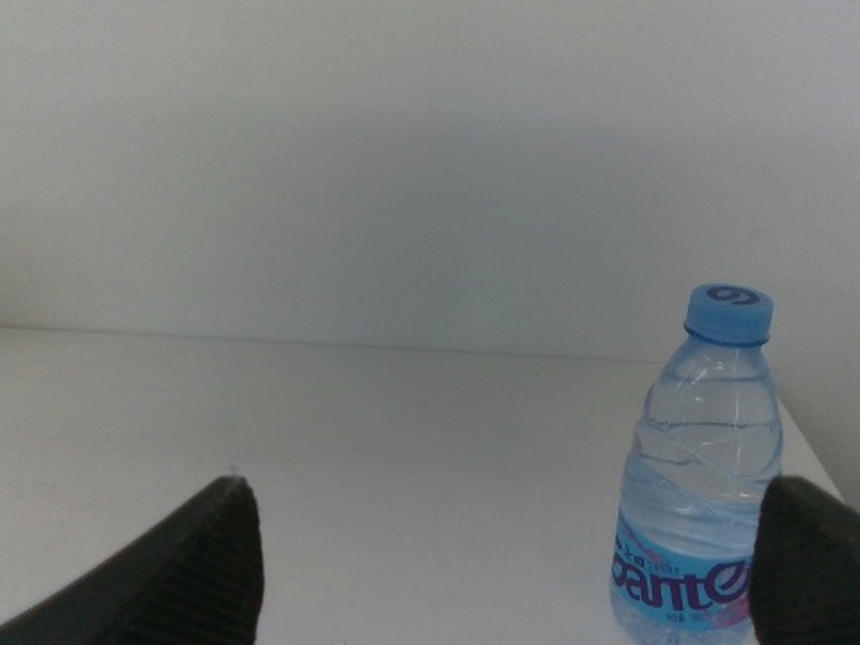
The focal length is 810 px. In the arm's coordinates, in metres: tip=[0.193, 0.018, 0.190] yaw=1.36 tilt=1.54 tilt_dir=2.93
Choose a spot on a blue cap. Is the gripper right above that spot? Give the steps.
Blue cap: at (730, 310)
Spot straight below the gripper: below the image
Offset right in the image ≈ 0.096 m
Offset up in the image ≈ 0.190 m
Image right, in the arm's axes = (cos(yaw), sin(yaw)) = (cos(1.36), sin(1.36)) = (0.209, 0.978)
Image up, in the arm's axes = (-sin(yaw), cos(yaw)) = (-0.978, 0.209)
Move = offset right * image right + offset up * image up = 0.096 * (0.209, 0.978) + 0.190 * (-0.978, 0.209) = (-0.166, 0.134) m
Goal = tip + move = (0.193, 0.018) + (-0.166, 0.134) = (0.027, 0.152) m
Length of the move = sqrt((-0.166)^2 + 0.134^2) = 0.213 m
Lined up (within 0.02 m)? 0.213 >= 0.02, so no
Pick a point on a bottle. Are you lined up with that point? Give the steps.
Bottle: at (703, 464)
Spot straight below the gripper: below the image
Offset right in the image ≈ 0.095 m
Offset up in the image ≈ 0.182 m
Image right, in the arm's axes = (cos(yaw), sin(yaw)) = (cos(1.36), sin(1.36)) = (0.209, 0.978)
Image up, in the arm's axes = (-sin(yaw), cos(yaw)) = (-0.978, 0.209)
Move = offset right * image right + offset up * image up = 0.095 * (0.209, 0.978) + 0.182 * (-0.978, 0.209) = (-0.158, 0.131) m
Goal = tip + move = (0.193, 0.018) + (-0.158, 0.131) = (0.035, 0.149) m
Length of the move = sqrt((-0.158)^2 + 0.131^2) = 0.205 m
Lined up (within 0.02 m)? 0.205 >= 0.02, so no
